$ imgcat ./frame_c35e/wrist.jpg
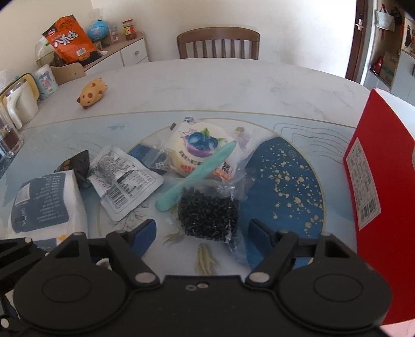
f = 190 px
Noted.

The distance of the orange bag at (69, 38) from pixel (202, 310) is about 88.2 centimetres.
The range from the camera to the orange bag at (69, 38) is 46.4 centimetres.
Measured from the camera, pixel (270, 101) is 30.2 centimetres away.
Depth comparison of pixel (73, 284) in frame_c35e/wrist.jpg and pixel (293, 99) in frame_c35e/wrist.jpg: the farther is pixel (293, 99) in frame_c35e/wrist.jpg.
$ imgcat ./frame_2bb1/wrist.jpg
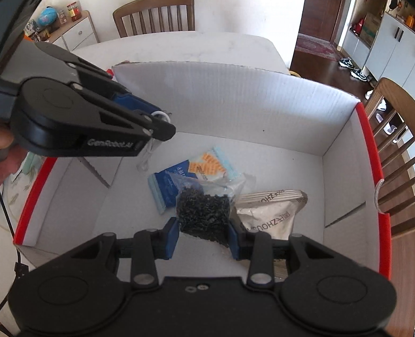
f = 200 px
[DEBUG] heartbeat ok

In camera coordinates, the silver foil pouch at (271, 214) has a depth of 16.5 centimetres.
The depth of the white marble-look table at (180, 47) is 40.3 centimetres.
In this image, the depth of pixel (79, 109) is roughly 7.8 centimetres.
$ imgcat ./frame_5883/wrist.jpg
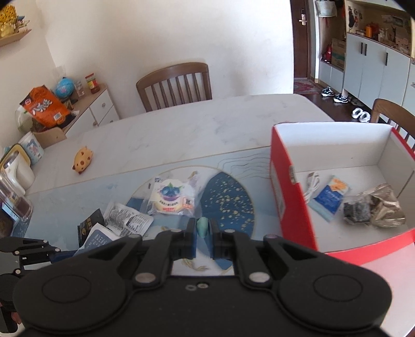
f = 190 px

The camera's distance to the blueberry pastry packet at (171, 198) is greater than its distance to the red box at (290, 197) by 8.9 centimetres.
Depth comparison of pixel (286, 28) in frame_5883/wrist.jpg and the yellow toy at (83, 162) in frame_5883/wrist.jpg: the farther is pixel (286, 28) in frame_5883/wrist.jpg.
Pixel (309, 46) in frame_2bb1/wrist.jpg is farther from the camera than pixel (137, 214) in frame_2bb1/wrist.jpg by 171.7 centimetres.
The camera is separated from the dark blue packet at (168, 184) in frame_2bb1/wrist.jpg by 21.4 centimetres.
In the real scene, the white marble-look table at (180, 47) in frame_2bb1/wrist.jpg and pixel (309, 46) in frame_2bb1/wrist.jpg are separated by 241.1 centimetres, point to point.
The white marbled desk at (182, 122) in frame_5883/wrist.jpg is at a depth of 54.8 centimetres.
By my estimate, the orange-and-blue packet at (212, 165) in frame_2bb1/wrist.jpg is 22.1 centimetres from the camera.
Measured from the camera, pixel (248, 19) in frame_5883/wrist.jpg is 85.7 centimetres away.
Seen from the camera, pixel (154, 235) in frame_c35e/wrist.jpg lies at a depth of 12.8 centimetres.
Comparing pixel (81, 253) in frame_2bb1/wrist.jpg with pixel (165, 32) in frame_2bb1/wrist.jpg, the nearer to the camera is pixel (81, 253) in frame_2bb1/wrist.jpg.
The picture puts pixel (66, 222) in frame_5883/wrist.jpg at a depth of 35.5 centimetres.
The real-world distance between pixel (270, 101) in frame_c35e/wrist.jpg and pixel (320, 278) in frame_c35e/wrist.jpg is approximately 31.2 centimetres.
